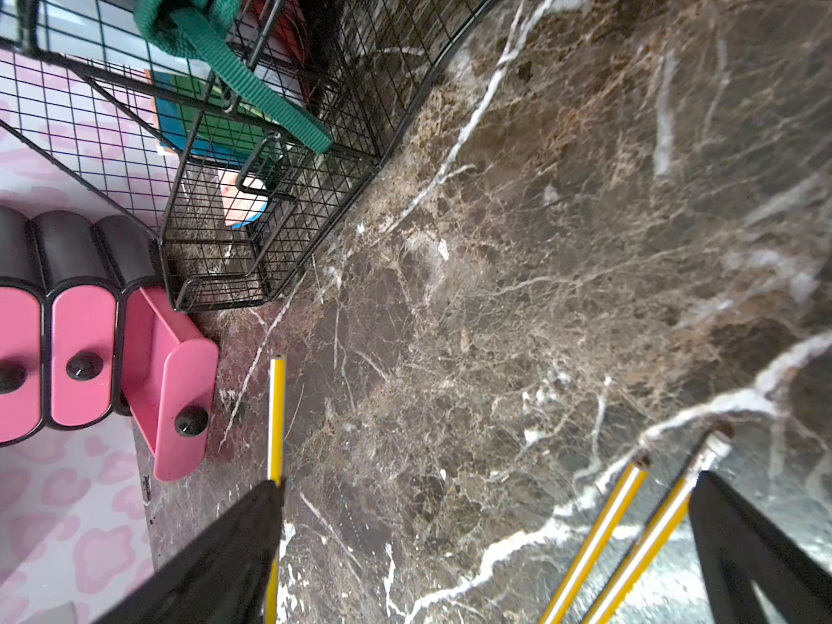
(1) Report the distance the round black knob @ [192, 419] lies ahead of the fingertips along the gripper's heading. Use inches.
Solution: about 9.7 inches
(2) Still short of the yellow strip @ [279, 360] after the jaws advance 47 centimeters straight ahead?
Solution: no
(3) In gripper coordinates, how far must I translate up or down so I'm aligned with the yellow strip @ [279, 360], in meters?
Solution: 0.109 meters down
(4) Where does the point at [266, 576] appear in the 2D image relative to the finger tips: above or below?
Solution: below
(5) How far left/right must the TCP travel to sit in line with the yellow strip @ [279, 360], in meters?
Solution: 0.163 meters to the left
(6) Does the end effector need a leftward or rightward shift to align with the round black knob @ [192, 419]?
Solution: left
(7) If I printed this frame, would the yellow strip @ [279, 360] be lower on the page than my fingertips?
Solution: no
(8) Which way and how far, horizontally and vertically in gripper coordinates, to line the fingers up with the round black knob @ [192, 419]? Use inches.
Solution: 11.9 inches to the left, 8.6 inches down
